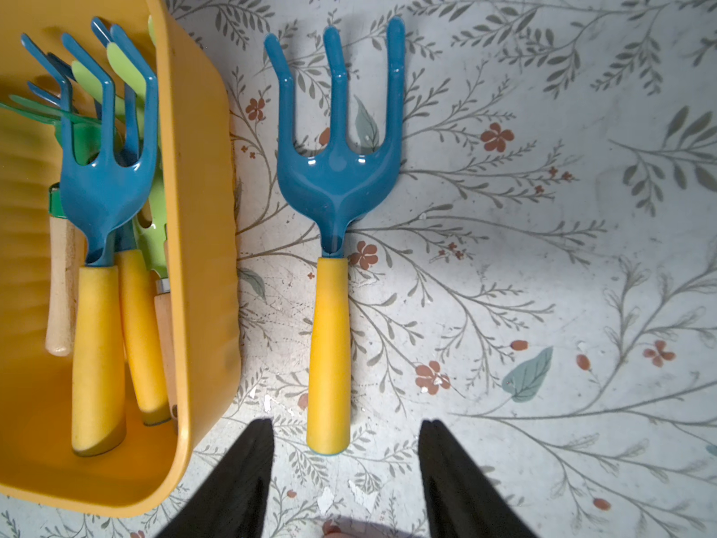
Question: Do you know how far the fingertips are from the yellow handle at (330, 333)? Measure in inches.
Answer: The gap is 3.0 inches.

